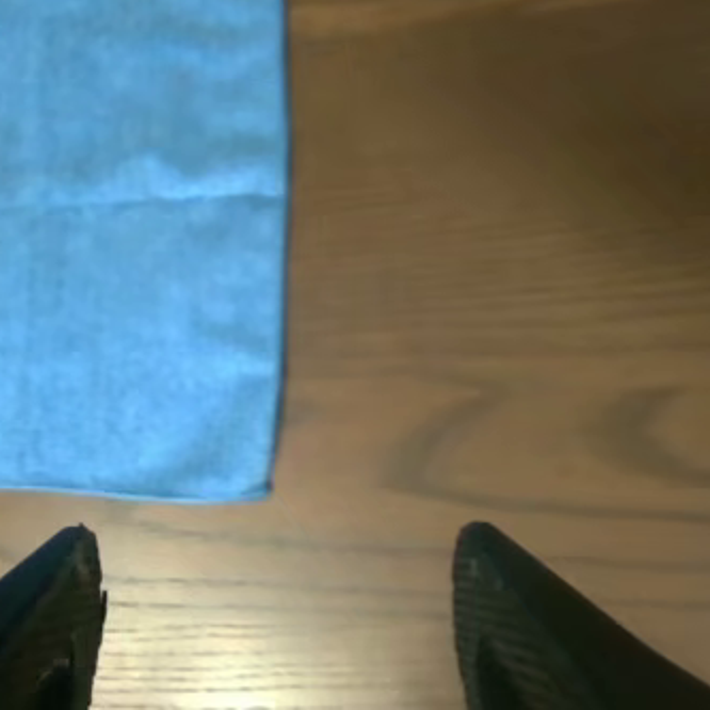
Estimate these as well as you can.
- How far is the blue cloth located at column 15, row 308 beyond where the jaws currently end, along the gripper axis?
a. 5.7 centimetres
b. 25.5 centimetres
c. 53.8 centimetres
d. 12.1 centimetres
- b.
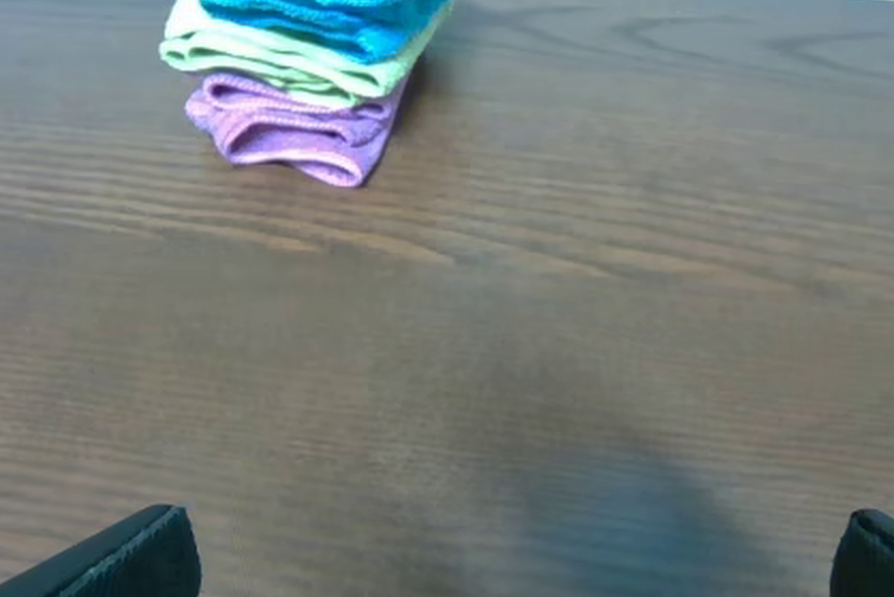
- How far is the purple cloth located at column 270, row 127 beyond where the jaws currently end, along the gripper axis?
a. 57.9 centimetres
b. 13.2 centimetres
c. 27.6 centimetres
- c.
